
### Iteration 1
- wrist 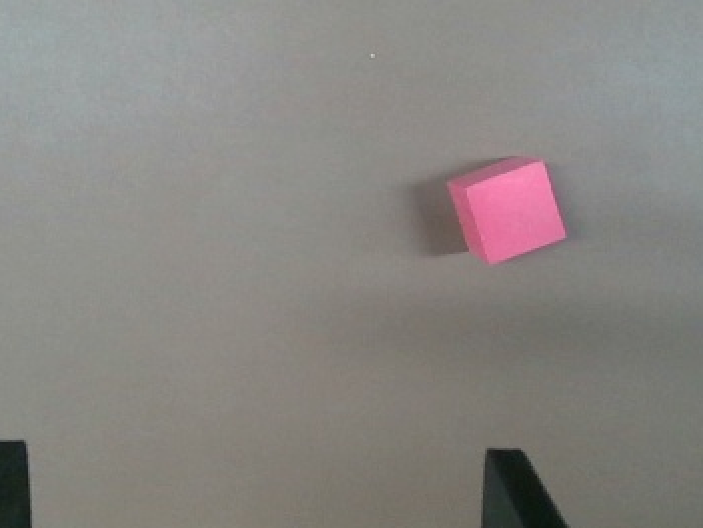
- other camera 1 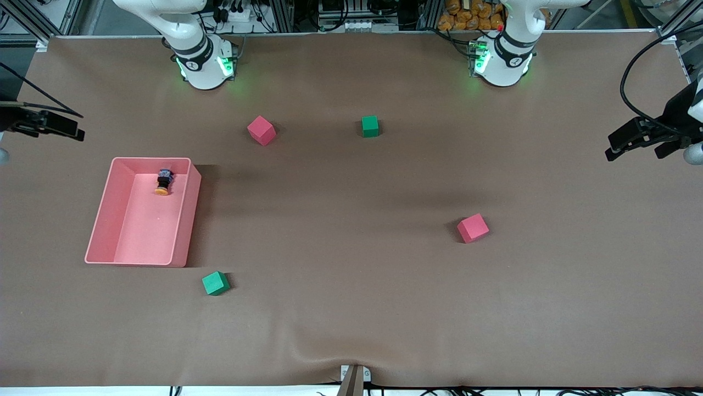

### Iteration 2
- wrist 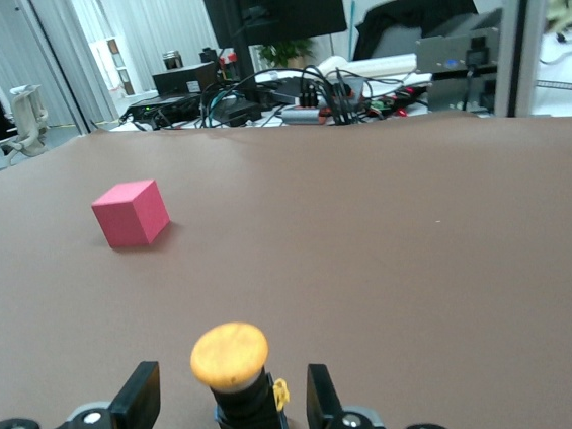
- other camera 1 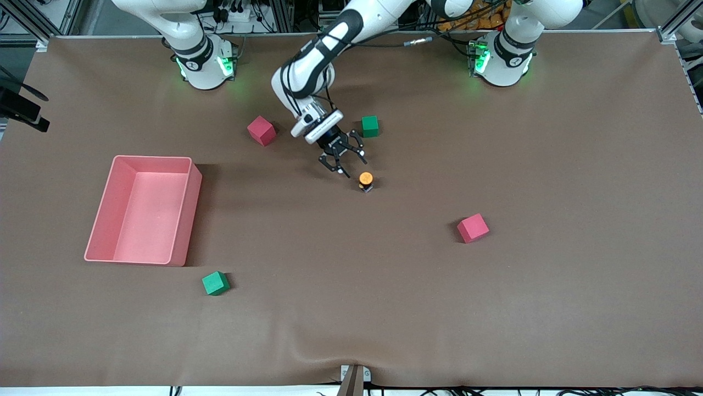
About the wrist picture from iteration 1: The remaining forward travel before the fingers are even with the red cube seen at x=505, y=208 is 388 mm.
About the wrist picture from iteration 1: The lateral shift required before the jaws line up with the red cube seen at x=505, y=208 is 152 mm right.
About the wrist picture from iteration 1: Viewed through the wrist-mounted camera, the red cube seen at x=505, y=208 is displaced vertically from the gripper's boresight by 21 mm up.
